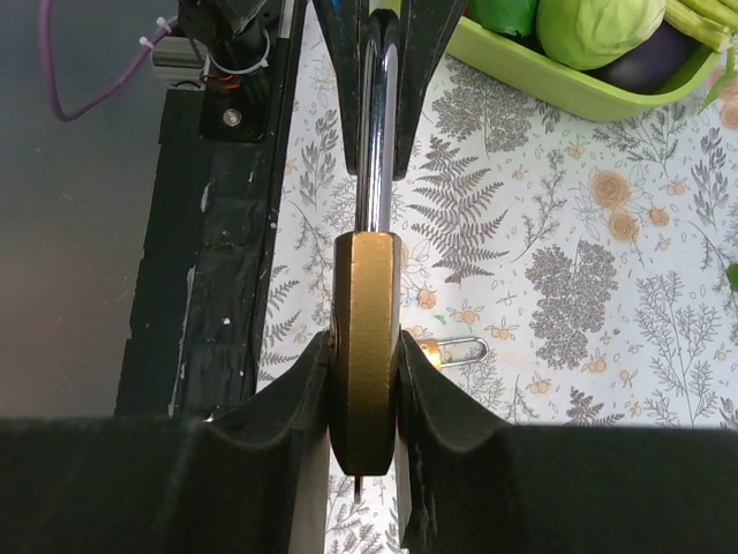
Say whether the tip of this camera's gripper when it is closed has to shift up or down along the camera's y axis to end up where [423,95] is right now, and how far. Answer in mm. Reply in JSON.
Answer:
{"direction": "up", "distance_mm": 69}

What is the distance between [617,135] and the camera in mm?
471

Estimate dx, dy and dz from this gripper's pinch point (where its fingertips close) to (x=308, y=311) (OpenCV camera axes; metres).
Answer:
(-0.058, 0.009, 0.291)

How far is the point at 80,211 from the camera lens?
0.46 m

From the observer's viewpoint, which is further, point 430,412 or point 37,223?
point 37,223

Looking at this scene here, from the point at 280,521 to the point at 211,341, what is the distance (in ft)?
1.31

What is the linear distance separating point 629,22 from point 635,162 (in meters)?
0.16

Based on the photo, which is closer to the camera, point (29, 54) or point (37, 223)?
point (37, 223)

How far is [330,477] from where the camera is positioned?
1.354ft

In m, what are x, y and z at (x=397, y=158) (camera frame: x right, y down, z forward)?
(0.008, -0.036, 0.133)

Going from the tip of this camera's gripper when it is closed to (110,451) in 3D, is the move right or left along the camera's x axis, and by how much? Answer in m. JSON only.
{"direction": "left", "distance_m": 0.017}

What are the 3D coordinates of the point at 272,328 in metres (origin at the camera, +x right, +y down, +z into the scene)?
(-0.093, 0.045, 0.437)

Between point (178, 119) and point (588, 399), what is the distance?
0.50m

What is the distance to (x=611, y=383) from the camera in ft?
1.40

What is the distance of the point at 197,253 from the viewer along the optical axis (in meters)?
0.45

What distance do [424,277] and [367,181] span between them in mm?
347

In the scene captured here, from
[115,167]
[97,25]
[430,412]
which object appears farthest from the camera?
[97,25]

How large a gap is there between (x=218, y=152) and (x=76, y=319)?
218mm

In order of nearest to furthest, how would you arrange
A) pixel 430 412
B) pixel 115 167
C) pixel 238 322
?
pixel 430 412
pixel 238 322
pixel 115 167

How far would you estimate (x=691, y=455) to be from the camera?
3.2 cm

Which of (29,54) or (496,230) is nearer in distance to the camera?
(496,230)

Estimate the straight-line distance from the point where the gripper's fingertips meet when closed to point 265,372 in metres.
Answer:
0.30

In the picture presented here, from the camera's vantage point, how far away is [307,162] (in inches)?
18.45

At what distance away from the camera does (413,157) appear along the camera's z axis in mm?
469

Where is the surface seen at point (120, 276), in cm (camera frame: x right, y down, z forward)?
(-24.9, -0.6, 45.0)

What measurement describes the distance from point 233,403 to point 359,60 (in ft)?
1.25

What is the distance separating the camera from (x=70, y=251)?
0.46 meters
